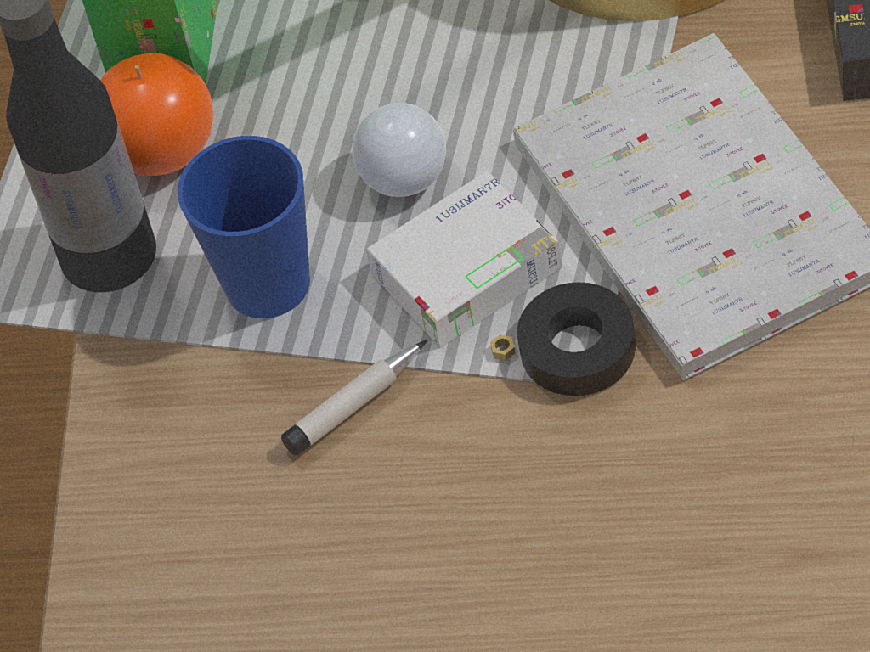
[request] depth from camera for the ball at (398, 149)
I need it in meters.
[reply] 1.76 meters
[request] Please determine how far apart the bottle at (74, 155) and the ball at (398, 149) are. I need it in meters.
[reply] 0.20 meters
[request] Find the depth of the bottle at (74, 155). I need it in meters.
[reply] 1.68 meters
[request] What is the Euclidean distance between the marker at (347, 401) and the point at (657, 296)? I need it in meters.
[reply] 0.19 meters
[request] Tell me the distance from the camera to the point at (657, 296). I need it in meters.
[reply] 1.71 meters
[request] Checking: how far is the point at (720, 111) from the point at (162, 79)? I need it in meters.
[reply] 0.34 meters
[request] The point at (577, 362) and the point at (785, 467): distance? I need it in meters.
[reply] 0.13 meters
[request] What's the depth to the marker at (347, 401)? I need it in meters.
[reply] 1.70 meters
